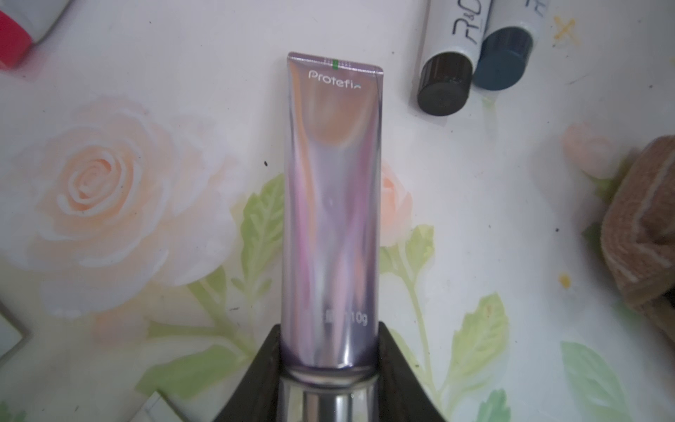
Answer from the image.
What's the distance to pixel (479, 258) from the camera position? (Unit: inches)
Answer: Roughly 5.4in
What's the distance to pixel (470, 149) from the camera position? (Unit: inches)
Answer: Roughly 5.7in
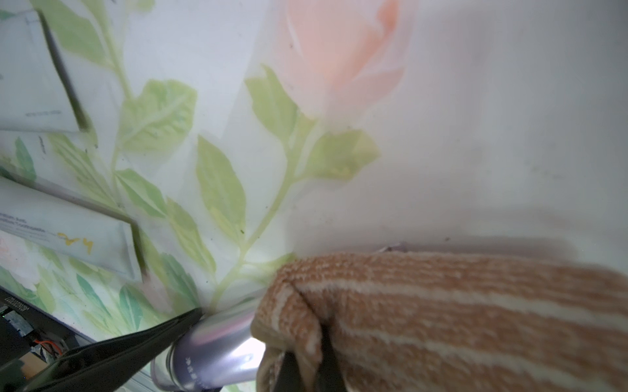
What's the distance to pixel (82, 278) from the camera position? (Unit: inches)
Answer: Roughly 7.9in
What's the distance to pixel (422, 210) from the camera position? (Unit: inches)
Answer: Roughly 3.1in
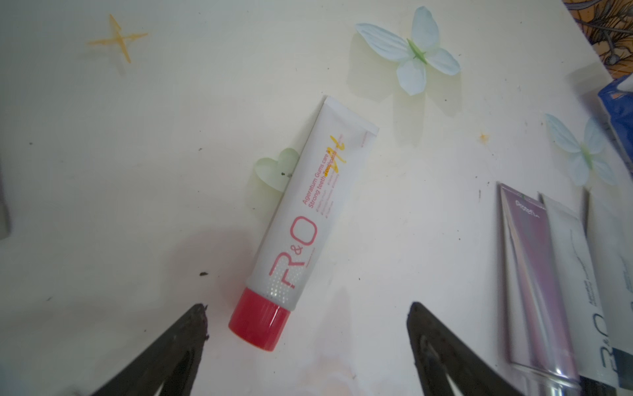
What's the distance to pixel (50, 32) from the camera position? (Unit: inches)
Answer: Roughly 5.4in
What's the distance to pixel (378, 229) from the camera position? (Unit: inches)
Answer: Roughly 6.4in
